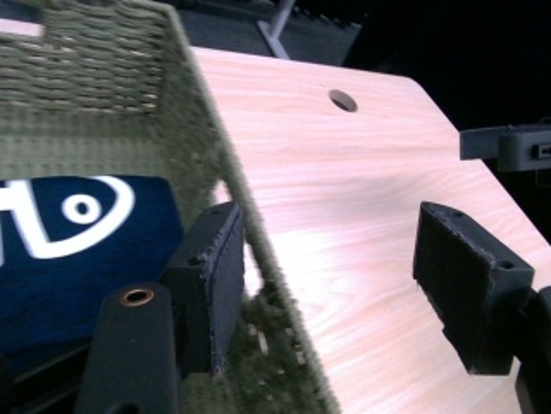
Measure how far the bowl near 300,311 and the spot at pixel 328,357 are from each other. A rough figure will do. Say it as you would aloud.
Not in frame

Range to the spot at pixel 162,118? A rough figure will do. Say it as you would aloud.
Thirty-four centimetres

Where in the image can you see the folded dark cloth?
37,259

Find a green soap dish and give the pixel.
Not visible

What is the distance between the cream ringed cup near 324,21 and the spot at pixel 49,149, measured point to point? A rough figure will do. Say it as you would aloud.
Cream ringed cup not found

